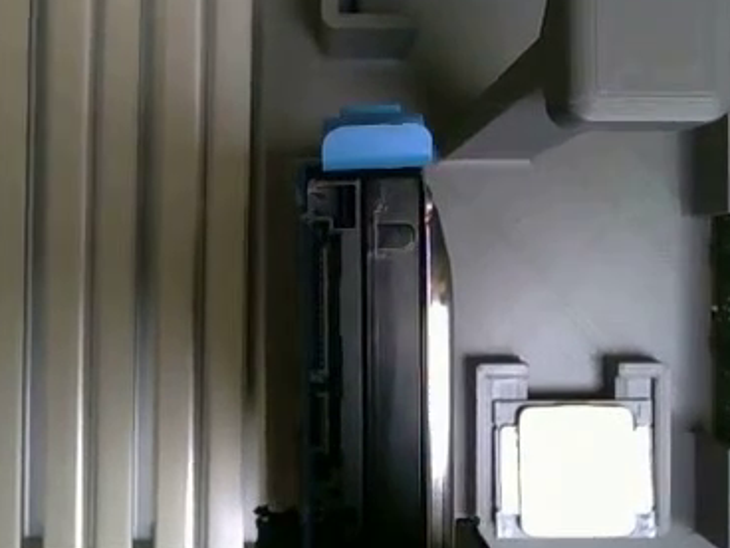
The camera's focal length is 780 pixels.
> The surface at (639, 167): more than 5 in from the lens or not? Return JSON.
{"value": true}
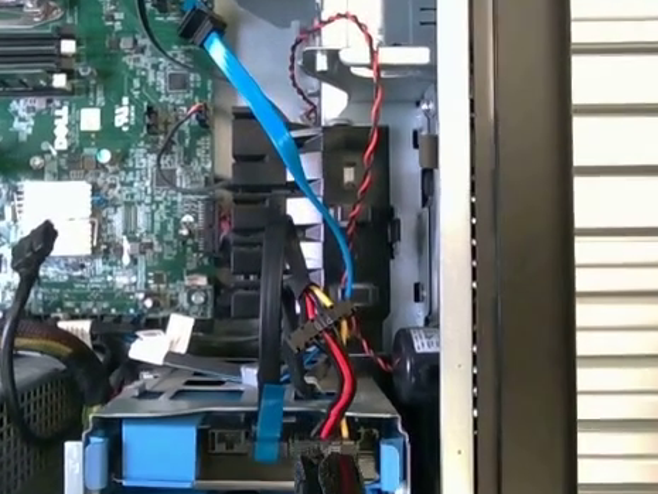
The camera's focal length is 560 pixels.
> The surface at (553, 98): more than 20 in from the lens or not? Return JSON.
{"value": false}
